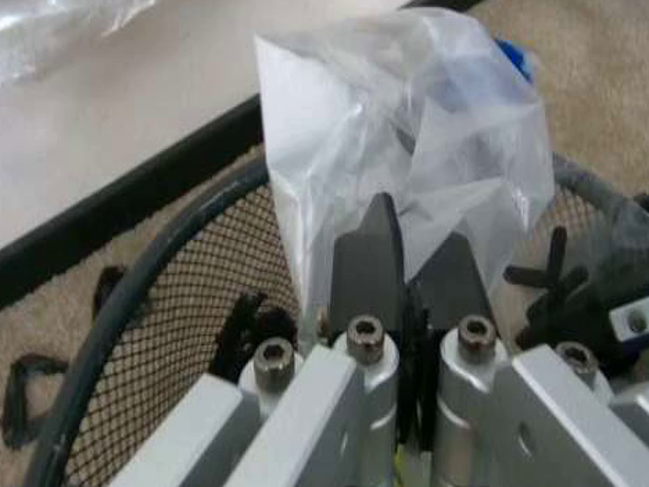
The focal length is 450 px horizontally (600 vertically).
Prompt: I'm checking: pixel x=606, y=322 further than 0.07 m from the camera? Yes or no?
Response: Yes.

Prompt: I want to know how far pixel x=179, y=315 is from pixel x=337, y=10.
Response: About 0.300 m.

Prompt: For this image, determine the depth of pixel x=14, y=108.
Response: About 0.373 m.

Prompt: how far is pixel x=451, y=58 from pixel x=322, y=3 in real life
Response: About 0.375 m.

